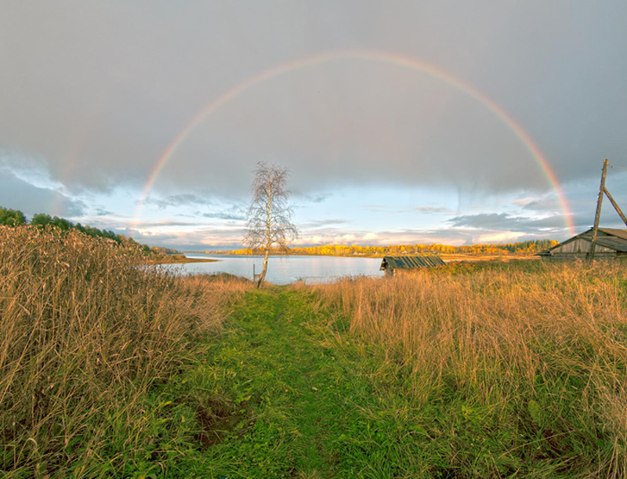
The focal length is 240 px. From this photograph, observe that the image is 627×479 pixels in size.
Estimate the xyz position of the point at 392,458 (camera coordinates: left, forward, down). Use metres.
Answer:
(-0.76, 2.36, 2.11)

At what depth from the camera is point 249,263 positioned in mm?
50781

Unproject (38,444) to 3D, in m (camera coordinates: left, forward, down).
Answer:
(2.27, 2.02, 1.69)

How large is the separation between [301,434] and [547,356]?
3710mm

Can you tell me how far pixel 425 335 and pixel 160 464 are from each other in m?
4.24

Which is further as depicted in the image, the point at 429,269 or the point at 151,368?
the point at 429,269

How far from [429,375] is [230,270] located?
26232 mm

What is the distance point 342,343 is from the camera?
552 centimetres

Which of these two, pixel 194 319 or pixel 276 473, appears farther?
pixel 194 319

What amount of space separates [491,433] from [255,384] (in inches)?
119

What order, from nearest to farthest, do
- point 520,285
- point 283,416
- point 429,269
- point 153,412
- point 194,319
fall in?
point 153,412, point 283,416, point 194,319, point 520,285, point 429,269

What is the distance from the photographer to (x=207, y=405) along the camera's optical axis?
316 centimetres

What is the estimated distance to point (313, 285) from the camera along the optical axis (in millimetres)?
15820

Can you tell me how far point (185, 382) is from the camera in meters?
3.44

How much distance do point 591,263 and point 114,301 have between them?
18.0 m

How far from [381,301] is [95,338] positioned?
723 cm

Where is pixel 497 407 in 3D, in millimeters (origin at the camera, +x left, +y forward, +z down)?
(-2208, 2936, 2015)

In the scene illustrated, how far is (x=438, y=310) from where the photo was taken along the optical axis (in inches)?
246

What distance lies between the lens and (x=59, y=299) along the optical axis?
121 inches

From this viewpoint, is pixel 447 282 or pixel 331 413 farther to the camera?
pixel 447 282

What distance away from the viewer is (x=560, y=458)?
7.76 feet

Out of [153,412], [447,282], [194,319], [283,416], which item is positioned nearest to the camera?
[153,412]

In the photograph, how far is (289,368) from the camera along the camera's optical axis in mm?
4504
